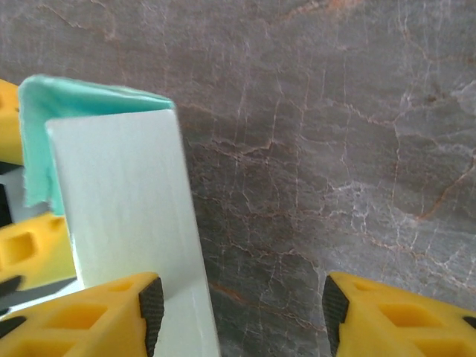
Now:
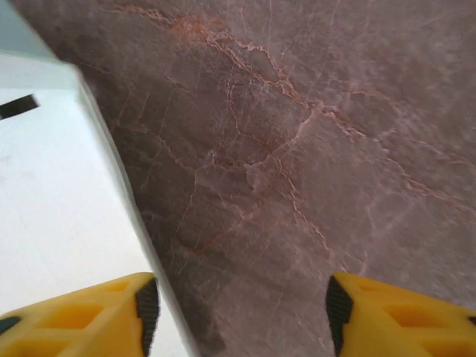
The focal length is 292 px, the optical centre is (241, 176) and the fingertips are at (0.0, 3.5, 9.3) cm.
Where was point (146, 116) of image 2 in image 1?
[328, 90]
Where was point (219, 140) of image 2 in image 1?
[409, 79]
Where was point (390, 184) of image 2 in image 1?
out of view
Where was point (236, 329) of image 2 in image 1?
out of view
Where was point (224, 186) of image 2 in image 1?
[433, 127]
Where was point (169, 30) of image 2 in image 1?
[327, 8]
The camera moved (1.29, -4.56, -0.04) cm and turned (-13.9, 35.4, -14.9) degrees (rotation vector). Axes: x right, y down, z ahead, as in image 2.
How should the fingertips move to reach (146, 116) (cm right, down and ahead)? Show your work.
In image 1: (328, 90)
Lens distortion: small
Corrected for the turn = (328, 90) rotated by (13.9, -35.4, 14.9) degrees = (174, 10)
Disparity in y = 10 − 116 = -106 px
Pixels from centre = 10 − 176 = -166 px
Depth = (focal length × move down − pixels from centre × move ahead) ÷ disparity = (292 × (-4.56) − (-166) × (-0.04)) ÷ (-106) = (-1331.52 − 6.64) ÷ (-106) = -1338.16 ÷ (-106) = 12.6 cm
Right of the camera = (x − centre x) × depth ÷ focal length = (146 − 241) × 12.6 ÷ 292 = -4.1 cm
Down from the camera = (y − centre y) × depth ÷ focal length = (116 − 176) × 12.6 ÷ 292 = -2.6 cm
From the fingertips = (right, down, depth) − fingertips = (-4.1, -2.6, 12.6) − (0.0, 3.5, 9.3) = (-4.1, -6.1, 3.3) cm
Would closing now pinch that exact spot? no
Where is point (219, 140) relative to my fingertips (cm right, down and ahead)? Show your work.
In image 1: (409, 79)
Lens distortion: small
Corrected for the turn = (409, 79) rotated by (13.9, -35.4, 14.9) degrees = (246, 37)
Disparity in y = 37 − 140 = -103 px
Pixels from centre = 37 − 176 = -139 px
Depth = (focal length × move down − pixels from centre × move ahead) ÷ disparity = (292 × (-4.56) − (-139) × (-0.04)) ÷ (-103) = (-1331.52 − 5.56) ÷ (-103) = -1337.08 ÷ (-103) = 13.0 cm
Right of the camera = (x − centre x) × depth ÷ focal length = (219 − 241) × 13.0 ÷ 292 = -1.0 cm
Down from the camera = (y − centre y) × depth ÷ focal length = (140 − 176) × 13.0 ÷ 292 = -1.6 cm
From the fingertips = (right, down, depth) − fingertips = (-1.0, -1.6, 13.0) − (0.0, 3.5, 9.3) = (-1.0, -5.1, 3.7) cm
Would closing now pinch that exact spot? no
